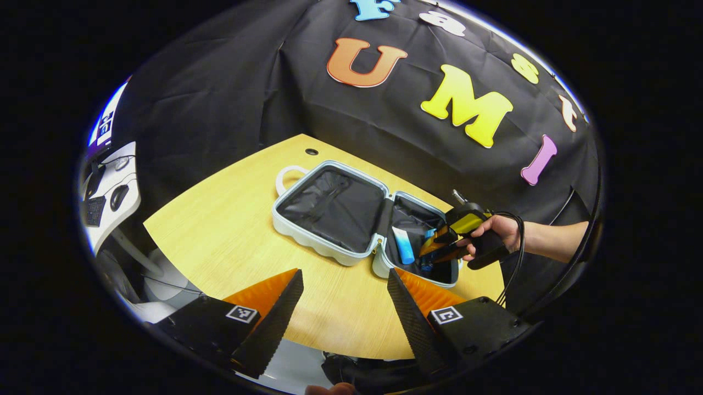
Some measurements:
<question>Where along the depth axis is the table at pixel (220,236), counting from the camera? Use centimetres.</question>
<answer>About 25.2 cm.</answer>
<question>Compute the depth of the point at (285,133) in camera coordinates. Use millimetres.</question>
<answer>It's roughly 720 mm from the lens.</answer>
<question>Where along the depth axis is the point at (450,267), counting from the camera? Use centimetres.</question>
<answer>Depth: 34.9 cm.</answer>
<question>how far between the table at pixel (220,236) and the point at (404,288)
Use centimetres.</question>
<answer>About 31.7 cm apart.</answer>
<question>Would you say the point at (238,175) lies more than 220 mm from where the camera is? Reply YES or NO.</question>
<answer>YES</answer>
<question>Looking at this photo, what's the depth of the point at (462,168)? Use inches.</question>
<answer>The point at (462,168) sits about 24.5 in away.</answer>
